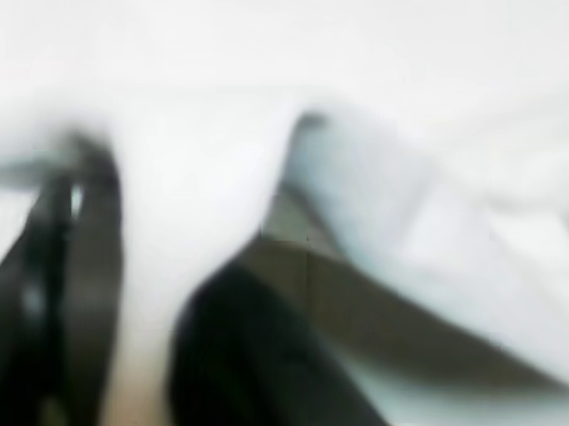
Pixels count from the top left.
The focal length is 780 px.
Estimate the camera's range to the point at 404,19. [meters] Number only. 0.194
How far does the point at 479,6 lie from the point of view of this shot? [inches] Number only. 7.5
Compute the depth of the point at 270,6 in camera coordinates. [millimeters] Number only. 200
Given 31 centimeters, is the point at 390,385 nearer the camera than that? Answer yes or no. yes
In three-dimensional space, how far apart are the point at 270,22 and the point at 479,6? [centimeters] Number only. 4.7
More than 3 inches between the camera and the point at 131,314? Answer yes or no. yes
